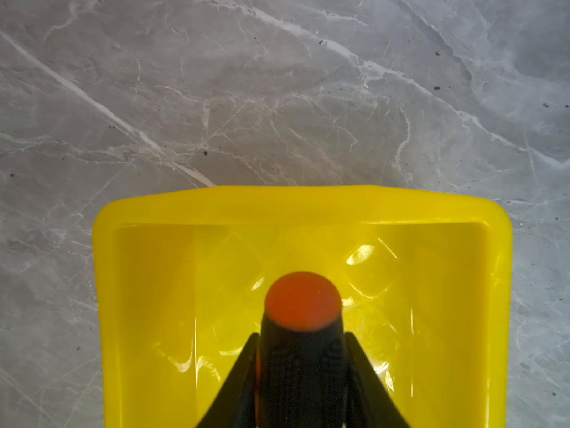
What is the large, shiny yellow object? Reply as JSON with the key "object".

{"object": "plastic bin"}

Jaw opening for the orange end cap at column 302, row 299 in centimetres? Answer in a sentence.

A gripper closing on the orange end cap at column 302, row 299 needs an opening of about 2.1 centimetres.

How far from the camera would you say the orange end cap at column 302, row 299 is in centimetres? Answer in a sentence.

The range from the camera to the orange end cap at column 302, row 299 is 6.6 centimetres.

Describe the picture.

A black object with a rounded orange end is held by a dark gripper above a yellow plastic bin on a grey marbled surface.

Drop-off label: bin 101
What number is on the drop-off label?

The drop-off label is bin 101.

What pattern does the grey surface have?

It has a marble-like pattern with thin white veins.

